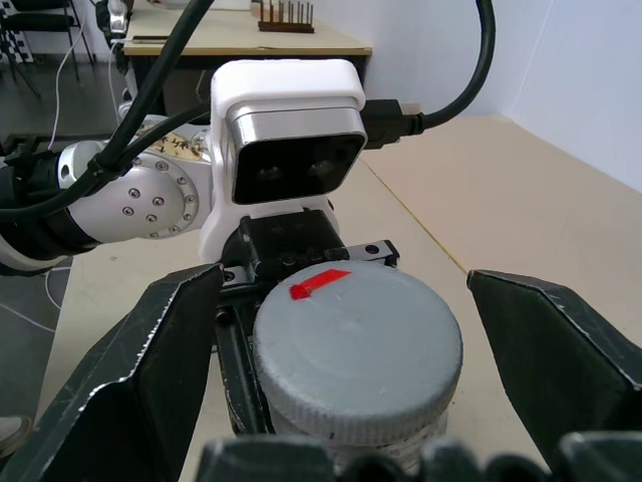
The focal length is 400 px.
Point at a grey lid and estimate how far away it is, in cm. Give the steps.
Pixel: (356, 346)
Opposite edges: (255, 352), (461, 352)
Size in the image = 461 - 255 = 206 px
Real size ~ 4.7 cm
Distance = focal length * real size / size in the image = 400 * 4.7 / 206 = 9.1 cm
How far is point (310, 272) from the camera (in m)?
0.111
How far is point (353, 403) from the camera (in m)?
0.077
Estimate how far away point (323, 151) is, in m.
0.125
